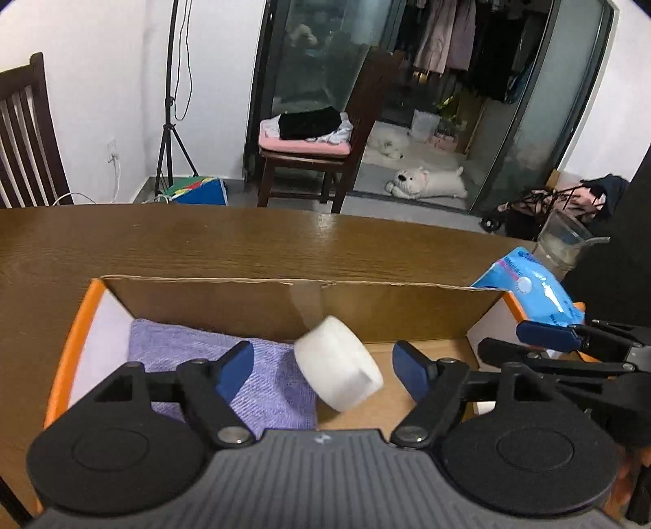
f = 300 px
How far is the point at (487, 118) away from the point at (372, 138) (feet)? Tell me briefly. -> Close to 4.3 ft.
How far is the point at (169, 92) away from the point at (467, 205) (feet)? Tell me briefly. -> Close to 6.8 ft.
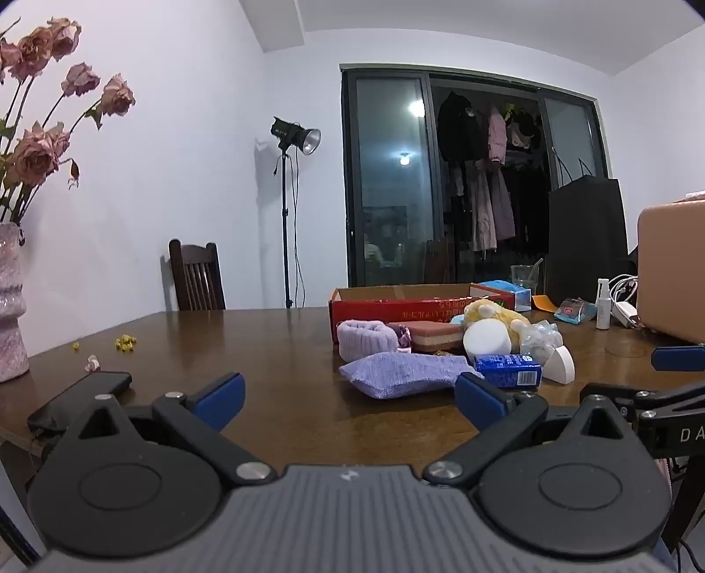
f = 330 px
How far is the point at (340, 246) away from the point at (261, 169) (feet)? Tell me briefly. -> Close to 2.5 ft.
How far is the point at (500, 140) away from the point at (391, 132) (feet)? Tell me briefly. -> Close to 3.5 ft.
